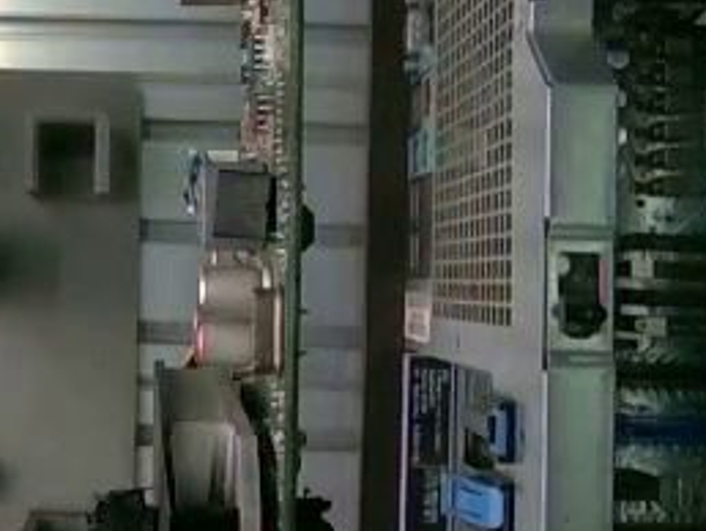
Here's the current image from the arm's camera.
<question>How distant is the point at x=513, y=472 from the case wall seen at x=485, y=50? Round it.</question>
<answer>Estimated: 12 cm.</answer>
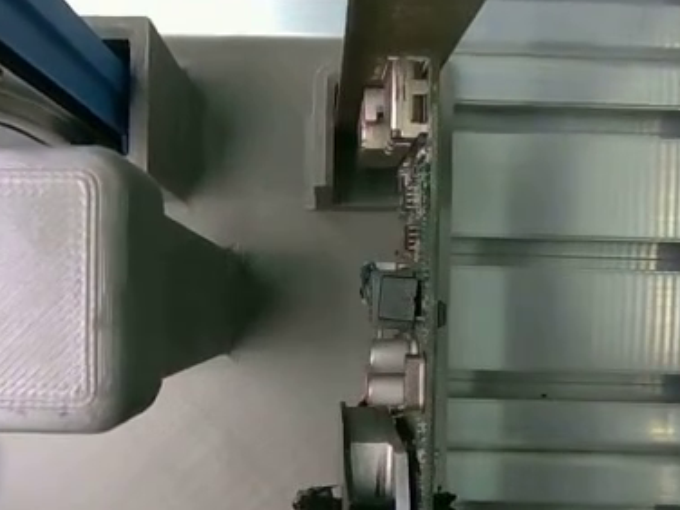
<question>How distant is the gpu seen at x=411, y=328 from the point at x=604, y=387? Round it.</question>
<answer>Estimated: 10 cm.</answer>
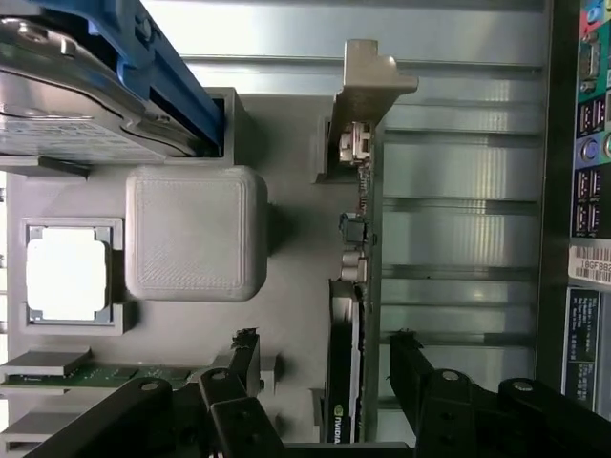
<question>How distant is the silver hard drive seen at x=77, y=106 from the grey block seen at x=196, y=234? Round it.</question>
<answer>Estimated: 6 cm.</answer>
